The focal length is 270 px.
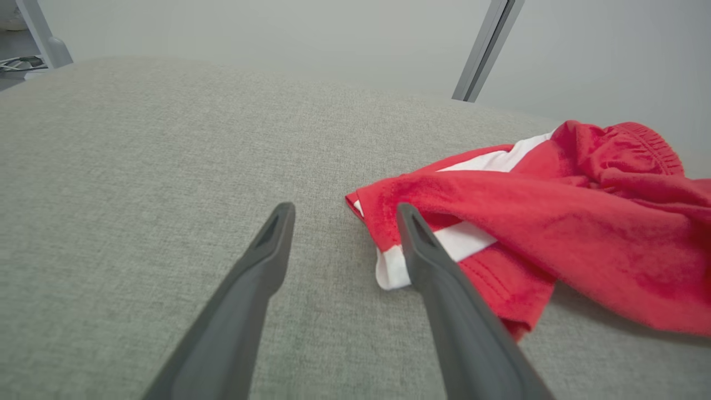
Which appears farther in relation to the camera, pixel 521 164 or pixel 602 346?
pixel 521 164

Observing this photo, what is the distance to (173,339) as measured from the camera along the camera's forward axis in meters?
0.11

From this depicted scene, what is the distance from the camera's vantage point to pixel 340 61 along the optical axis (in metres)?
0.60

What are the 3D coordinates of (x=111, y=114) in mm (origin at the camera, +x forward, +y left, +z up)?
(220, 204, 65)

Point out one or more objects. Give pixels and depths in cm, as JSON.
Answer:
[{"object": "shorts", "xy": [555, 221], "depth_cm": 13.3}]

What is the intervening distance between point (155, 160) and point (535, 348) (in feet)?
0.81

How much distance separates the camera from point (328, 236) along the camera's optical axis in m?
0.15

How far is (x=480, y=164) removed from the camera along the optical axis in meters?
0.20

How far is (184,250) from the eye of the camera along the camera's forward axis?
137 mm

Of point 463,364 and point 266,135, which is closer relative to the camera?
point 463,364

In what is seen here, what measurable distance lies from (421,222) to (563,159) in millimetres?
201

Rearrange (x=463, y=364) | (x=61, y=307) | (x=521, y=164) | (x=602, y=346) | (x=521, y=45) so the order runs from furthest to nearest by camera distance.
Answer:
(x=521, y=45)
(x=521, y=164)
(x=602, y=346)
(x=61, y=307)
(x=463, y=364)

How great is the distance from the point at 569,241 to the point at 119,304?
213 mm

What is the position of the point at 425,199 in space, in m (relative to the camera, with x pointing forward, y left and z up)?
(0.137, -0.035, -0.004)

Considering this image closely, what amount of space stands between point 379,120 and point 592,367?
8.95 inches

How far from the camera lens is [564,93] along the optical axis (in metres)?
0.62

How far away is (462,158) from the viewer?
209 mm

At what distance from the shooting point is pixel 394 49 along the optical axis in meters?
0.58
